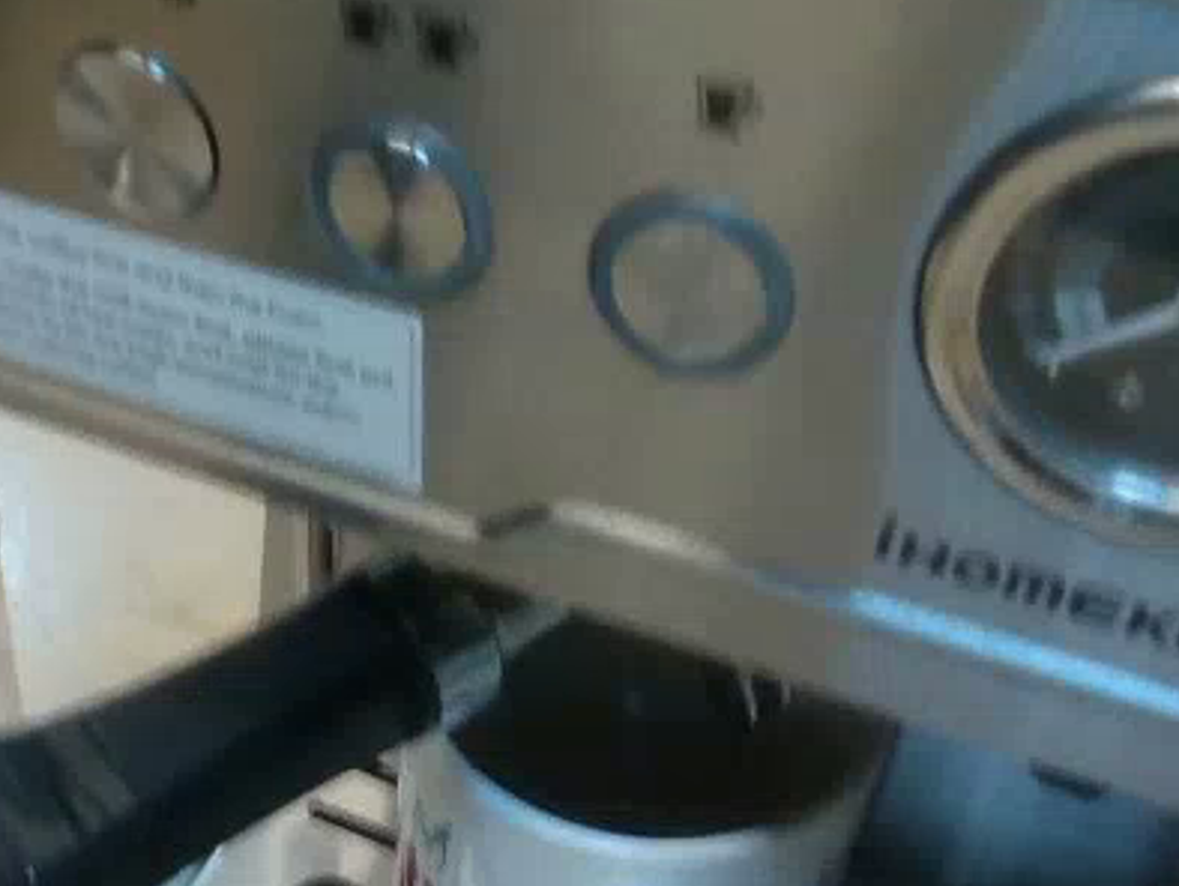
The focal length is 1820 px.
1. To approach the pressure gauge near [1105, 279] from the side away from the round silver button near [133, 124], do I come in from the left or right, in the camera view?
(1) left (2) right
2
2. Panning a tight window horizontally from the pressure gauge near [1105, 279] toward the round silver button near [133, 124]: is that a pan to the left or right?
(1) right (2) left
2
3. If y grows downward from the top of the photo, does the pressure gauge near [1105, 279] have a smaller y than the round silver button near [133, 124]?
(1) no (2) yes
1
